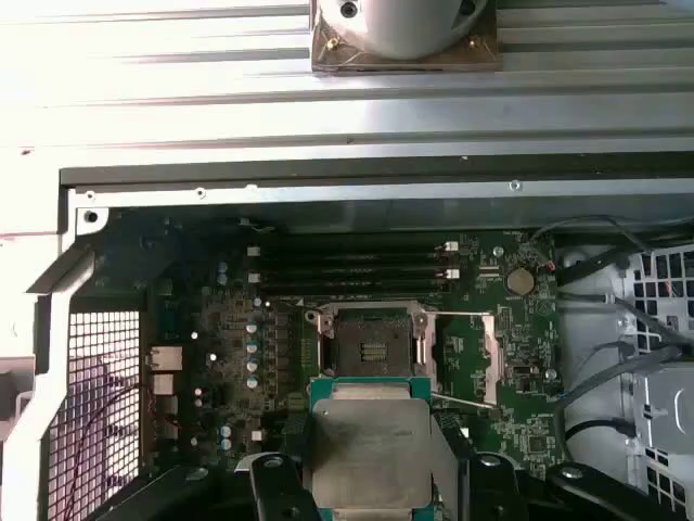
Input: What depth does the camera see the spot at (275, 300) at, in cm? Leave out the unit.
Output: 33
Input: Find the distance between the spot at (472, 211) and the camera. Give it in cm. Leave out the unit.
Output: 27
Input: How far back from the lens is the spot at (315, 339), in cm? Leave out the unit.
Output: 33
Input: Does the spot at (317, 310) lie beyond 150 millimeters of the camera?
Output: yes
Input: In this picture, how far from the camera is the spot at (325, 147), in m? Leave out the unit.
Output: 0.37
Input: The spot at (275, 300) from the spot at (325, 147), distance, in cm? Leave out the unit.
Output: 14
